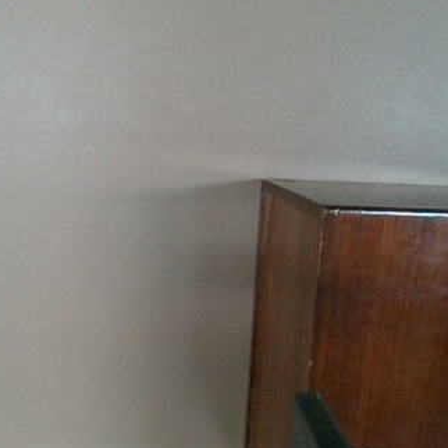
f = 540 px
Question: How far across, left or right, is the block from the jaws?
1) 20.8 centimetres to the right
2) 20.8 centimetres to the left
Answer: 1

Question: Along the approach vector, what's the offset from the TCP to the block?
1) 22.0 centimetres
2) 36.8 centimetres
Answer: 1

